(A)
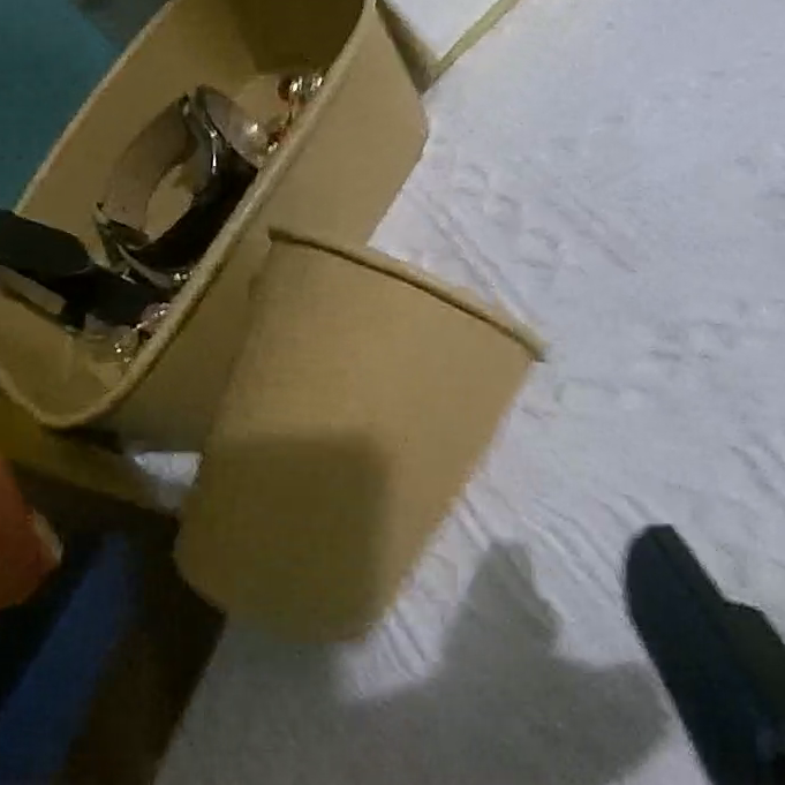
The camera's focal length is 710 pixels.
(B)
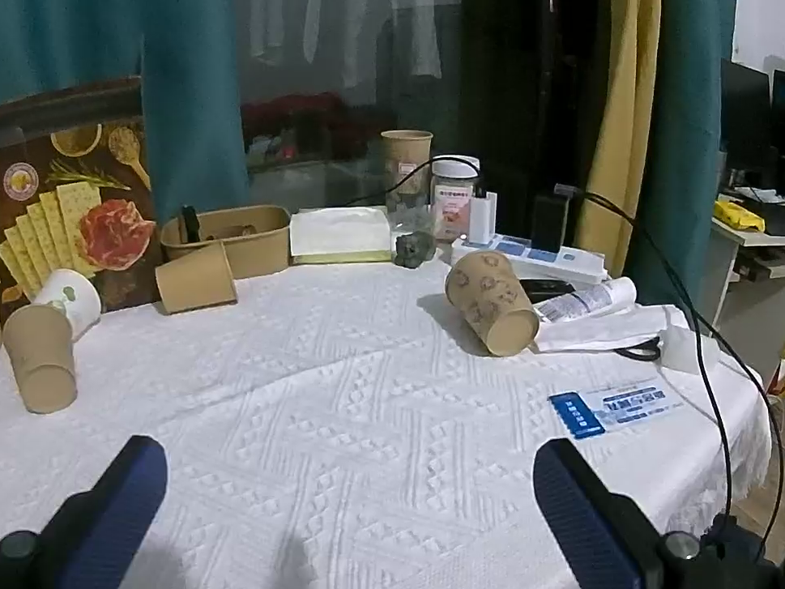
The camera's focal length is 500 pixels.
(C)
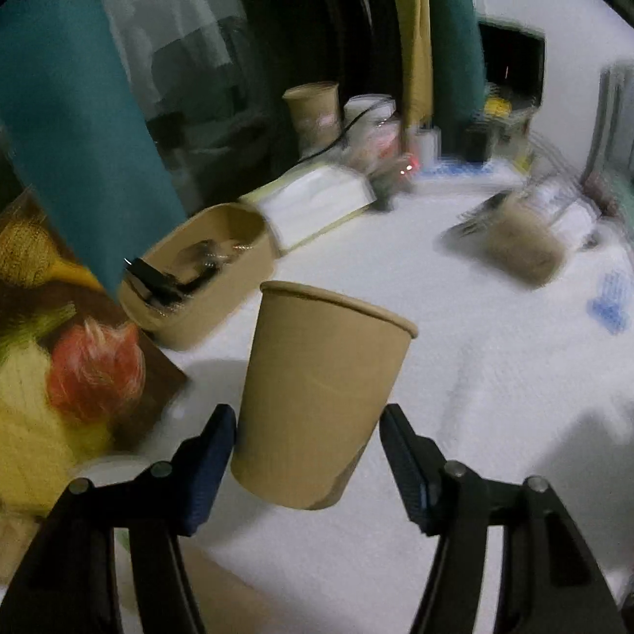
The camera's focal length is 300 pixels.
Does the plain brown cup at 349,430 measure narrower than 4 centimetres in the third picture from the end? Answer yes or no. No
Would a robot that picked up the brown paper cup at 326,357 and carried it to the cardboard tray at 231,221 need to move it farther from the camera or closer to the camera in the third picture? Farther
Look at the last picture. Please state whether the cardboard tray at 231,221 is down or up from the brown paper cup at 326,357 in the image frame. Up
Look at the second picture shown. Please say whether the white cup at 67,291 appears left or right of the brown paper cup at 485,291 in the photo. Left
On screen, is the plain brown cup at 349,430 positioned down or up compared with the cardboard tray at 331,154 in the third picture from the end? Down
